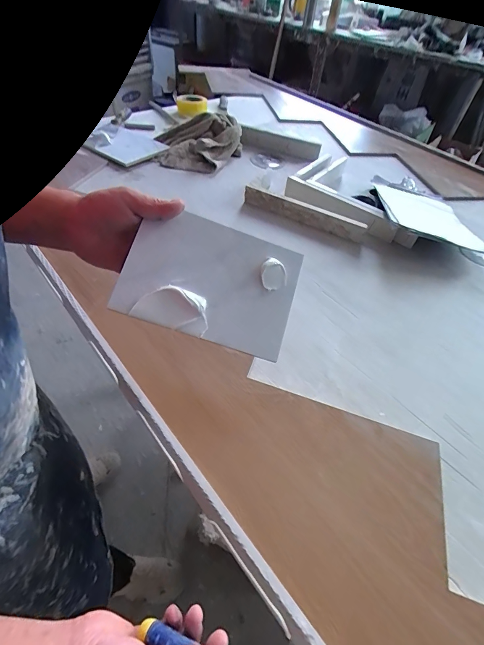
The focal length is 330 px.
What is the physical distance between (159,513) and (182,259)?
113.7 centimetres

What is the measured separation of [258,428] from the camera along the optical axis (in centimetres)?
45.0

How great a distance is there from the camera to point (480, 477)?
44.0 cm

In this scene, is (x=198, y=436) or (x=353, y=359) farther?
(x=353, y=359)

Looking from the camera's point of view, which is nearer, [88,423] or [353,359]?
[353,359]

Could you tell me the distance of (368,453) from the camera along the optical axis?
0.437 metres

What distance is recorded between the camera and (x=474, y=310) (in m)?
0.648

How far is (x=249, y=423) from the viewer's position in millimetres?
454

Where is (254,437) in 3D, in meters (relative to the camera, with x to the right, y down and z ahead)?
(0.017, 0.155, 0.443)

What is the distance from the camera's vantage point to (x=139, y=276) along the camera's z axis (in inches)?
13.79

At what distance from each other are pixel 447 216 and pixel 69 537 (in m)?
1.123

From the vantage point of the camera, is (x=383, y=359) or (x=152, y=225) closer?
(x=152, y=225)

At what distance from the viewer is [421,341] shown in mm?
596

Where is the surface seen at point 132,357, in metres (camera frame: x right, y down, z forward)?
(-0.170, 0.055, 0.514)

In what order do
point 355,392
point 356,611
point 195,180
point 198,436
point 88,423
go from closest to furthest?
point 356,611
point 198,436
point 355,392
point 195,180
point 88,423

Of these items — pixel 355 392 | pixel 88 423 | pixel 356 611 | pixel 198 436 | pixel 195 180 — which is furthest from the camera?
pixel 88 423

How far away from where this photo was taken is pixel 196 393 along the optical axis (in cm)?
47.8

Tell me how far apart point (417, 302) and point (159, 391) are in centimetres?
52.7

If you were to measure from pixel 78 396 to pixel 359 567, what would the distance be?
140.0 cm

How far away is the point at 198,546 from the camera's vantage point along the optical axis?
1.118 m

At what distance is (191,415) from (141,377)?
0.341 feet

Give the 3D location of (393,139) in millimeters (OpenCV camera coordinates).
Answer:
(543, -658, 1184)

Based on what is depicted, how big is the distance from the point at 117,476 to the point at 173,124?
50.65 inches
